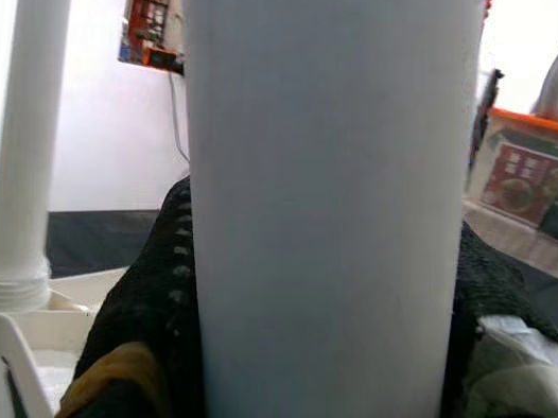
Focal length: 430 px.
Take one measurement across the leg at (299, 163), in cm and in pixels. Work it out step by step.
Real size ≈ 3.7 cm
Edge pixels: (191, 163), (465, 163)
Size in the image = 465 - 191 = 274 px
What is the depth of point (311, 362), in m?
0.05
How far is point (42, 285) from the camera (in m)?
0.39
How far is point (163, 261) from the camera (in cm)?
6.4
